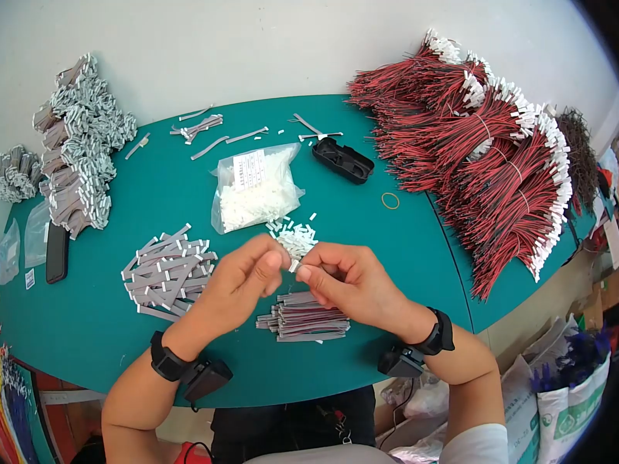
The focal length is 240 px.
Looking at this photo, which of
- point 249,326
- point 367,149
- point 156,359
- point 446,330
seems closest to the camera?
point 156,359

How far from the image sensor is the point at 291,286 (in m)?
0.315

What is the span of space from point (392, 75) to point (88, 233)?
2.411ft

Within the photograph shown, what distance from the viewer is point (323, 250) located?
231 millimetres

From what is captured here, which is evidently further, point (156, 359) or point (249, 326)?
point (249, 326)

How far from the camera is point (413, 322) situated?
217 mm

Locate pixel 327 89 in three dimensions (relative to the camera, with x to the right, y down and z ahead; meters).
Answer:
(0.052, -0.337, 0.490)

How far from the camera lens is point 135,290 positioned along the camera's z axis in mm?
267

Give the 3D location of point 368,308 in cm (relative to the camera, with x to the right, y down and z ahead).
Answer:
(5.6, 7.1, 21.0)

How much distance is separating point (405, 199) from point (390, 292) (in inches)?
9.20

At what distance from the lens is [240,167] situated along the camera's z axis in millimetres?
332

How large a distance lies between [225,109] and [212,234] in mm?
321

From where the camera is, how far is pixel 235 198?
32.7 cm

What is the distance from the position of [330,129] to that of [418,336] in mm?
405

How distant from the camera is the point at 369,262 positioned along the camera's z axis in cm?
21.6

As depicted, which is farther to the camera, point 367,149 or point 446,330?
point 367,149

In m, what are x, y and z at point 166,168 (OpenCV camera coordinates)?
(-0.273, -0.124, 0.386)

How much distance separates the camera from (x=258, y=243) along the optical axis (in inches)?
9.13

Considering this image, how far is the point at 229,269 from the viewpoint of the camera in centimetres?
21.4

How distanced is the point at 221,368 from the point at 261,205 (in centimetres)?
21.6

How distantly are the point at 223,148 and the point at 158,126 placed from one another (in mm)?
214

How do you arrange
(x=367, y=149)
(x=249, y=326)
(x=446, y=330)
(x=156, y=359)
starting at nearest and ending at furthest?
(x=156, y=359)
(x=446, y=330)
(x=249, y=326)
(x=367, y=149)

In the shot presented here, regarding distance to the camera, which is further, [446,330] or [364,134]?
[364,134]
